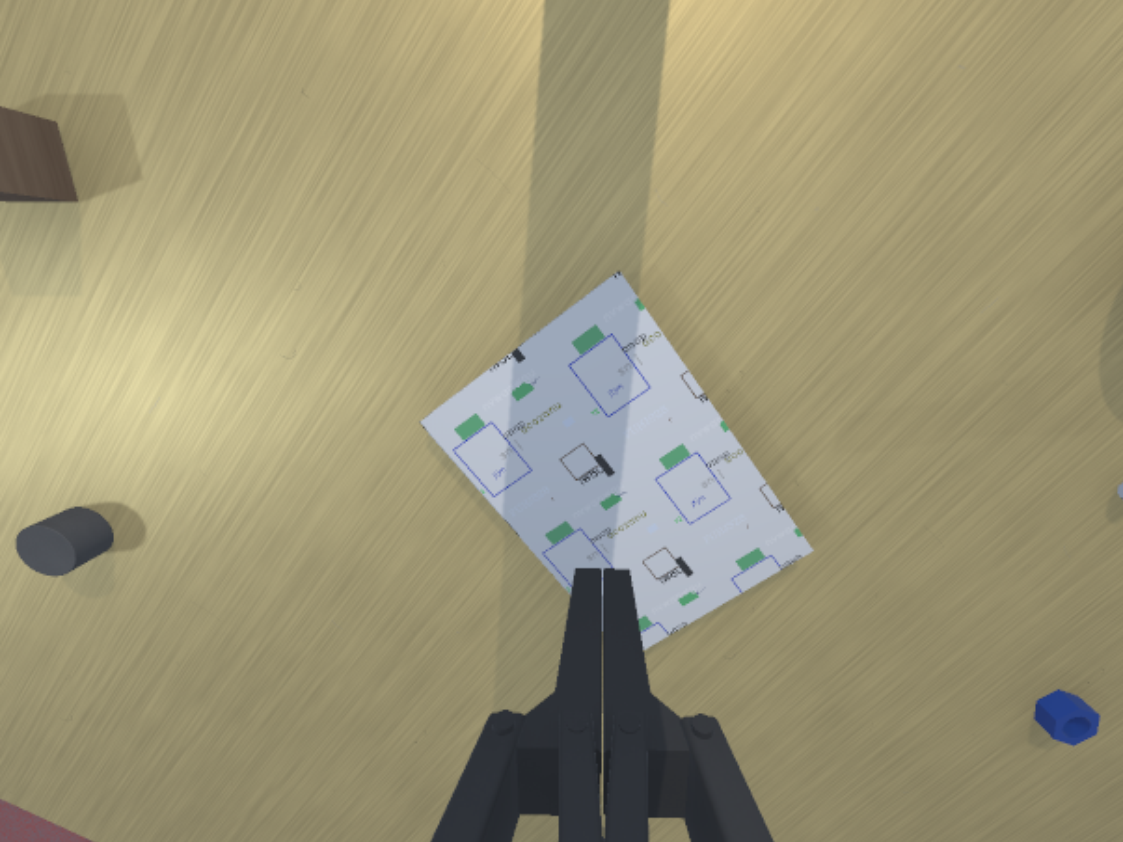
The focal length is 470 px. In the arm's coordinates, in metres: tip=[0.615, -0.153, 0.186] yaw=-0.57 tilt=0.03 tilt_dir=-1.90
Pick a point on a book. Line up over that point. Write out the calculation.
Book: at (619, 464)
Where the gripper would land: (600, 479)
Error right in the picture ≈ 0.010 m
Error up in the picture ≈ 0.009 m
Picture right, in the arm's axes = (cos(yaw), sin(yaw)) = (cos(-0.57), sin(-0.57)) = (0.842, -0.540)
Picture up, in the arm's axes = (-sin(yaw), cos(yaw)) = (0.540, 0.842)
Move = error right · picture right + error up · picture up = 0.010 · (0.842, -0.540) + 0.009 · (0.540, 0.842) = (0.013, 0.002) m
Target = tip + move = (0.615, -0.153) + (0.013, 0.002) = (0.628, -0.151) m
Length of the move = √(0.013² + 0.002²) = 0.013 m
Already lined up (within 0.02 m)? 0.013 < 0.02, so yes
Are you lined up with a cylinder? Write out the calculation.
Cylinder: at (64, 541)
Where the gripper would land: (600, 479)
Error right in the picture ≈ -0.279 m
Error up in the picture ≈ -0.035 m
Picture right, in the arm's axes = (cos(yaw), sin(yaw)) = (cos(-0.57), sin(-0.57)) = (0.842, -0.540)
Picture up, in the arm's axes = (-sin(yaw), cos(yaw)) = (0.540, 0.842)
Move = error right · picture right + error up · picture up = -0.279 · (0.842, -0.540) + (-0.035) · (0.540, 0.842) = (-0.254, 0.121) m
Target = tip + move = (0.615, -0.153) + (-0.254, 0.121) = (0.361, -0.032) m
Length of the move = √((-0.254)² + 0.121²) = 0.281 m
Lined up (within 0.02 m)? 0.281 ≥ 0.02, so no
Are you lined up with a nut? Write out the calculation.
Nut: at (1058, 714)
Where the gripper would land: (600, 479)
Error right in the picture ≈ 0.280 m
Error up in the picture ≈ -0.153 m
Picture right, in the arm's axes = (cos(yaw), sin(yaw)) = (cos(-0.57), sin(-0.57)) = (0.842, -0.540)
Picture up, in the arm's axes = (-sin(yaw), cos(yaw)) = (0.540, 0.842)
Move = error right · picture right + error up · picture up = 0.280 · (0.842, -0.540) + (-0.153) · (0.540, 0.842) = (0.153, -0.280) m
Target = tip + move = (0.615, -0.153) + (0.153, -0.280) = (0.768, -0.433) m
Length of the move = √(0.153² + (-0.280)²) = 0.319 m
Lined up (within 0.02 m)? 0.319 ≥ 0.02, so no
